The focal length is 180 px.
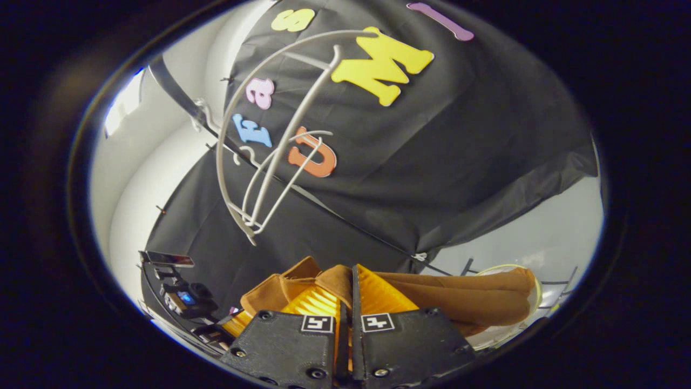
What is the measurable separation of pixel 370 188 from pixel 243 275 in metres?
1.03

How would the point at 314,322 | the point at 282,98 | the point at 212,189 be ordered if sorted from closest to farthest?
1. the point at 314,322
2. the point at 282,98
3. the point at 212,189

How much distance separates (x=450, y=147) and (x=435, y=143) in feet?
0.24

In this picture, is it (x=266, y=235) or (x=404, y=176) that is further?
(x=266, y=235)

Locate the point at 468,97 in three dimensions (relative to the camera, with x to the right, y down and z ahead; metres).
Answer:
(0.465, -0.439, 0.420)

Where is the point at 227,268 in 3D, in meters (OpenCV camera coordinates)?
(-0.776, 0.513, 0.836)

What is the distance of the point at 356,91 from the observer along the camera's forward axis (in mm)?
554

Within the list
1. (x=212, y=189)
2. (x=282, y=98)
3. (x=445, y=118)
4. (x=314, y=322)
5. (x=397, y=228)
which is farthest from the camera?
(x=397, y=228)

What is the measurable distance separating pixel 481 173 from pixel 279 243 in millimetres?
1276

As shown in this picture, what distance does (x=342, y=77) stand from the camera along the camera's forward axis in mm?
517

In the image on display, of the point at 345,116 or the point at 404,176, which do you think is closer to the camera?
the point at 345,116

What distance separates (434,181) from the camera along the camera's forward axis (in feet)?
2.60

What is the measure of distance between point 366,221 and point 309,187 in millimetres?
484

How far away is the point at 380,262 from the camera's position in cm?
124.5

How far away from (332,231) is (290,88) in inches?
36.76

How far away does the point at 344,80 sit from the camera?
526 millimetres

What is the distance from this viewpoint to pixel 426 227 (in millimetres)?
1223

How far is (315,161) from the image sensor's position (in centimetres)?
89.4

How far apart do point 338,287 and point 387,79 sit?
698 millimetres

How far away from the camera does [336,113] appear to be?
2.148 ft

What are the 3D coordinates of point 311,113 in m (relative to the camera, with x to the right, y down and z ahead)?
(-0.162, -0.440, 0.683)

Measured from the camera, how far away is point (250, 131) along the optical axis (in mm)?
872

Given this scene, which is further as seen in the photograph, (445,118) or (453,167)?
(453,167)
